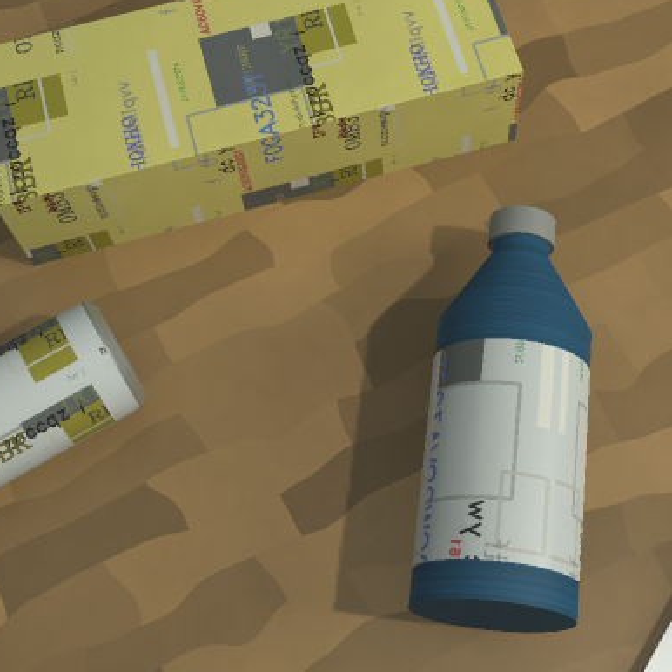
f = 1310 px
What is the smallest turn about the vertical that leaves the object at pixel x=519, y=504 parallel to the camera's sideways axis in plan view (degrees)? 83 deg.
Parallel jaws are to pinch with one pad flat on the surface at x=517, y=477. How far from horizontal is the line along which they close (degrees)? 82 deg.
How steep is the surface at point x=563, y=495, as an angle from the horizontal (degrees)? 45 deg.
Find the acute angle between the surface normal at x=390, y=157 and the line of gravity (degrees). 90 deg.
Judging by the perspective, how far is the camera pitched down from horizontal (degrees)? 68 deg.
